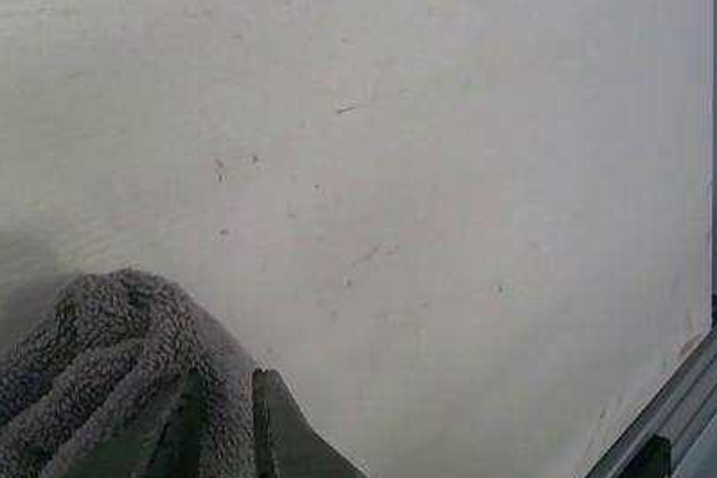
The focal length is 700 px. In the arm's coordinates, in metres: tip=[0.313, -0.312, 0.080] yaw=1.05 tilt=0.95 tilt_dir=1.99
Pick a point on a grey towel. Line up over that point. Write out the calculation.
Grey towel: pixel (124, 329)
Where the gripper would land: (132, 342)
Offset right in the image ≈ 0.001 m
Offset up in the image ≈ 0.002 m
Image right, in the arm's axes = (cos(yaw), sin(yaw)) = (cos(1.05), sin(1.05)) = (0.498, 0.867)
Image up, in the arm's axes = (-sin(yaw), cos(yaw)) = (-0.867, 0.498)
Move = offset right · image right + offset up · image up = 0.001 · (0.498, 0.867) + 0.002 · (-0.867, 0.498) = (-0.001, 0.002) m
New position = tip + move = (0.313, -0.312) + (-0.001, 0.002) = (0.312, -0.310) m
Distance to move = √((-0.001)² + 0.002²) = 0.002 m
Already lined up (within 0.02 m)? 0.002 < 0.02, so yes
